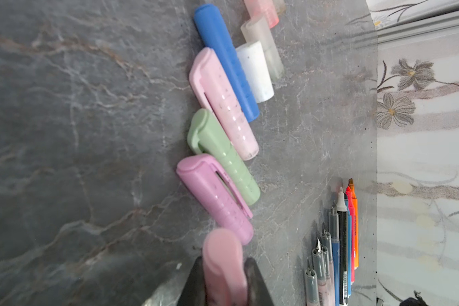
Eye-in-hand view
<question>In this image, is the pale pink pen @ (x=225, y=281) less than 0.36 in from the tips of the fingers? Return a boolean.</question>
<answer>False</answer>
